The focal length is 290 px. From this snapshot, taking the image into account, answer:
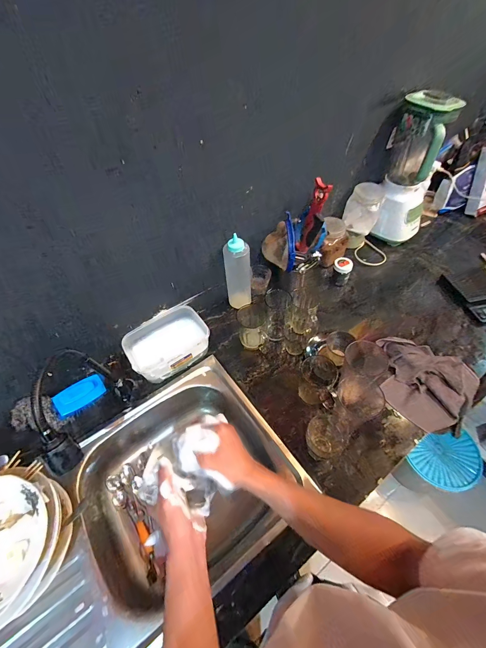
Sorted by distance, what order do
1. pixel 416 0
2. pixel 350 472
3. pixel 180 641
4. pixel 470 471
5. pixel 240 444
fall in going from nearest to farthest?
pixel 180 641 → pixel 240 444 → pixel 350 472 → pixel 416 0 → pixel 470 471

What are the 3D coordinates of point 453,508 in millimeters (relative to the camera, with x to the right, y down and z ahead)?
(951, 833, 1290)

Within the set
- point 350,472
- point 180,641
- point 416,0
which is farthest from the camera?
point 416,0

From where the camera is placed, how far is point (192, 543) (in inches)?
15.29

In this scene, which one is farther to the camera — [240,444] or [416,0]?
[416,0]

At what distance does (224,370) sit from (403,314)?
52.6cm

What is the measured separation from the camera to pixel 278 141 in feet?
2.556

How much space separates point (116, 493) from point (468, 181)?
1.478 metres

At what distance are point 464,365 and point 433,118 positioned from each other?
62.7 centimetres

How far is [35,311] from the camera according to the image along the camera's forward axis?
0.566 meters

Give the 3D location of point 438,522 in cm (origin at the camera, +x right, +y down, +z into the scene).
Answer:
(88.6, 90.1, 129.1)

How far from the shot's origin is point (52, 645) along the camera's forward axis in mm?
455

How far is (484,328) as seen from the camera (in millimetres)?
790

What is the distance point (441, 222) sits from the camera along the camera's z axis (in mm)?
1077

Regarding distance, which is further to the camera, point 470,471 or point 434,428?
point 470,471

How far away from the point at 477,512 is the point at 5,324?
6.034ft

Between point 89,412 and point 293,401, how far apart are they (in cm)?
49.1

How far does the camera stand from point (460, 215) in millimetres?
1075

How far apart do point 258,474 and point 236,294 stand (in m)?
0.525

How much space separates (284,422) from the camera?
0.651m

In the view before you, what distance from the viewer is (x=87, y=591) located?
48.3cm

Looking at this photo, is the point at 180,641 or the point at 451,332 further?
the point at 451,332

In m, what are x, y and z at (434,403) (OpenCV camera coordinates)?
(0.445, 0.185, 0.662)
